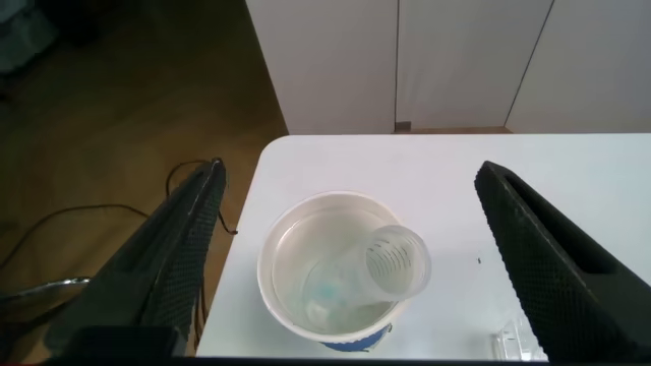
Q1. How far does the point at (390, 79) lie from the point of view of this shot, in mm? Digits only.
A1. 1060

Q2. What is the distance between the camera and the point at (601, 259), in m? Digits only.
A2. 0.076

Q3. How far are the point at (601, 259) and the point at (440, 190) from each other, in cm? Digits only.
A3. 20.0

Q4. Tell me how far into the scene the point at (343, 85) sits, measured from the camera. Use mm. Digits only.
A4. 1049

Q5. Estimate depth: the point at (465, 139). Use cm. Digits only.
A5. 30.0

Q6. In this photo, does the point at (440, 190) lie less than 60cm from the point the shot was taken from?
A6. Yes

